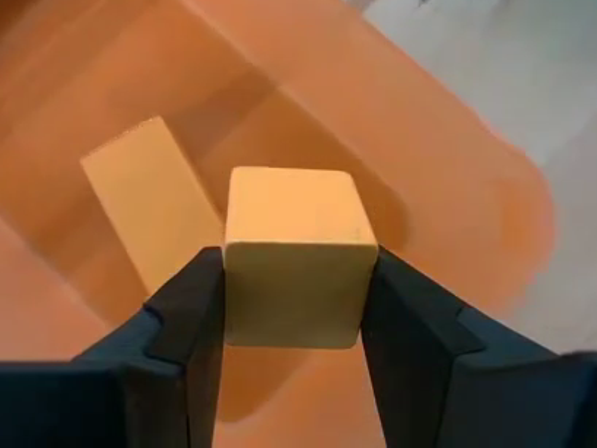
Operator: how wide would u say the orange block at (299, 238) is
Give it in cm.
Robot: about 3 centimetres
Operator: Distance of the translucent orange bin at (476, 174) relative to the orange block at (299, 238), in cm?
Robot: about 11 centimetres
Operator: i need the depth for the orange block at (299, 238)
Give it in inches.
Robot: about 4 inches
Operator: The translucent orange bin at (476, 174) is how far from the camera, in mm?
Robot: about 174 millimetres
